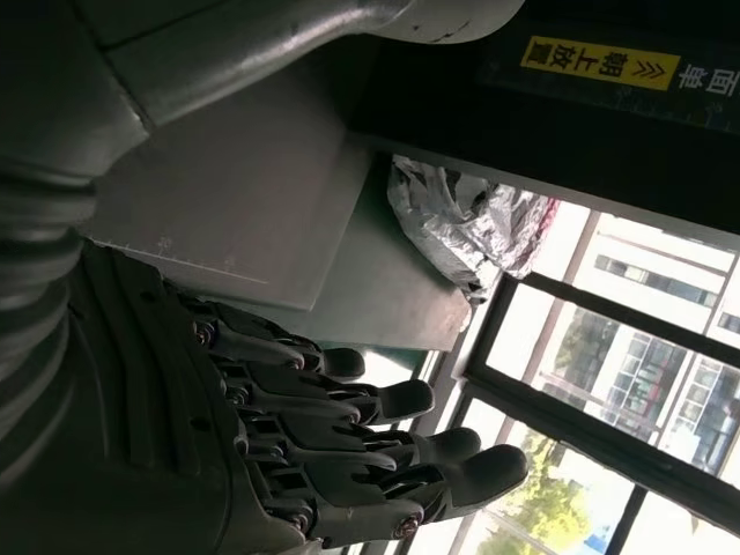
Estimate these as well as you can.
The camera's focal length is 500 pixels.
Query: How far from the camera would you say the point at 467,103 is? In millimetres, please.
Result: 352 millimetres.
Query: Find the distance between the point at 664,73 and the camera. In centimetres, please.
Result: 28.3 centimetres.
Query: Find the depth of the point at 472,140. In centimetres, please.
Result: 34.5 centimetres.
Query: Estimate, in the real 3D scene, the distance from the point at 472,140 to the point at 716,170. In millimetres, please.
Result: 152 millimetres.
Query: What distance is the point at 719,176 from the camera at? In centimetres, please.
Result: 25.8 centimetres.
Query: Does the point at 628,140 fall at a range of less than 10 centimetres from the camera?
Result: No.
